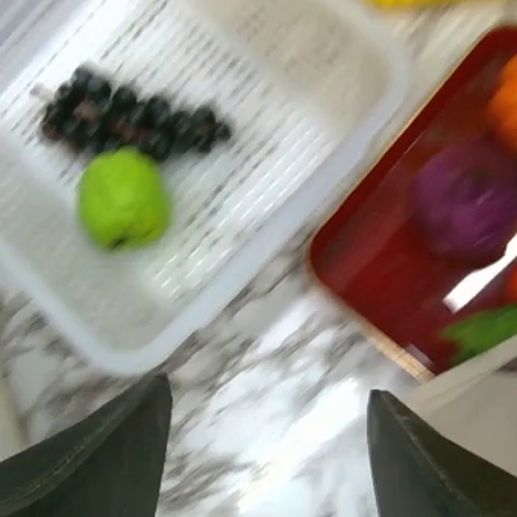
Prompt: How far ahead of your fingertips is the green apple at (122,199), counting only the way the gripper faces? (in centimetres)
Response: Looks like 24.5 centimetres.

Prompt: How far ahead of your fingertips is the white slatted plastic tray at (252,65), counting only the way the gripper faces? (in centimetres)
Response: Looks like 37.7 centimetres.

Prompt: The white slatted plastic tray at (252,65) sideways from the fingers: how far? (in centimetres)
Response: Maybe 2.0 centimetres left.

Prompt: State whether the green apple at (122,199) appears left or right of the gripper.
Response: The answer is left.

